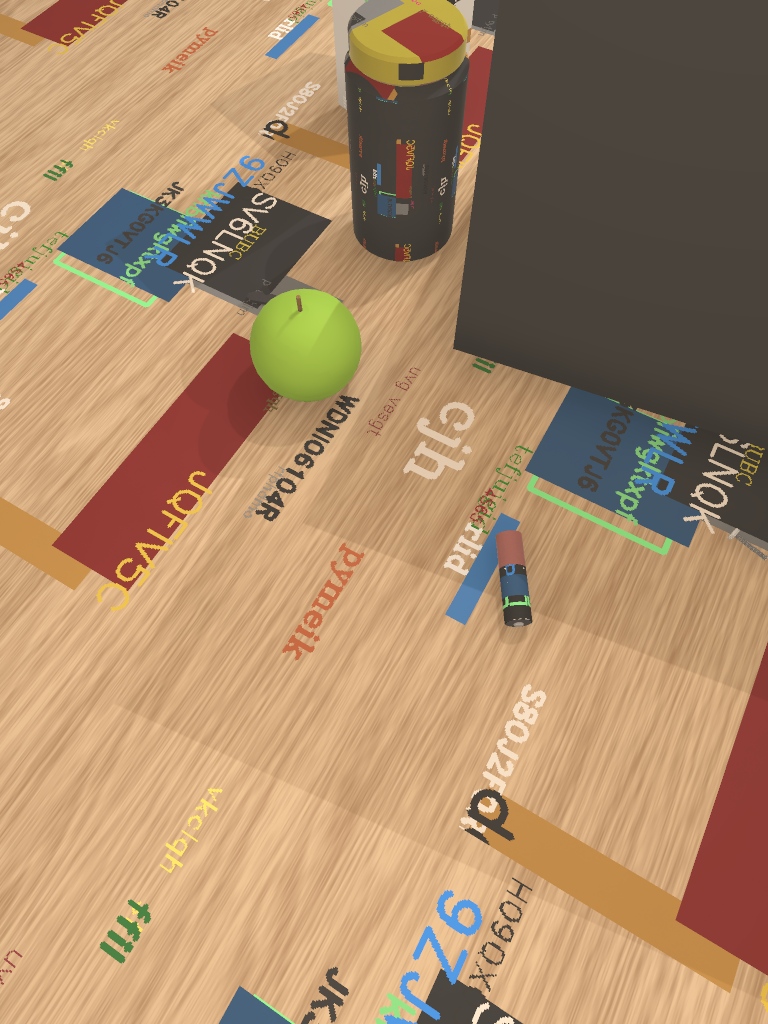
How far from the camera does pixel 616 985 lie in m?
0.289

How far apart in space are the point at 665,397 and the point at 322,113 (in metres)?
0.361

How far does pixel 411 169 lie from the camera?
40.2 centimetres

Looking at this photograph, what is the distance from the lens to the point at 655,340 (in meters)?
0.368

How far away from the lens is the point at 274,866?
0.309 metres

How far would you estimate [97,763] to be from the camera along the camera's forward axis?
1.079 ft

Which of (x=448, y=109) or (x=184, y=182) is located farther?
(x=184, y=182)

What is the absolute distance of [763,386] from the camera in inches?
14.41

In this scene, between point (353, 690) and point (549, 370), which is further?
point (549, 370)

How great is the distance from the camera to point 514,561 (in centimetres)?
35.9

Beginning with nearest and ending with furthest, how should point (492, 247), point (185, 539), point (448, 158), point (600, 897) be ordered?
1. point (600, 897)
2. point (492, 247)
3. point (185, 539)
4. point (448, 158)

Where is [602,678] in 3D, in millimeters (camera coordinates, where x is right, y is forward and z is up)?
(111, 346, -85)

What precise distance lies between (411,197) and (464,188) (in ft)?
0.350

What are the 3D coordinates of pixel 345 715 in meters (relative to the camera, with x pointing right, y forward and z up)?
(-0.019, 0.338, -0.101)

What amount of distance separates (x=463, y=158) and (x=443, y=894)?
1.619ft

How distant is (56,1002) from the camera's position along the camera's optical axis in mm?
287

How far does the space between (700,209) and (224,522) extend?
28.2cm

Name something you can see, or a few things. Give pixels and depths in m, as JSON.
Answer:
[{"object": "bolt", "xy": [747, 544], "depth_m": 0.373}]
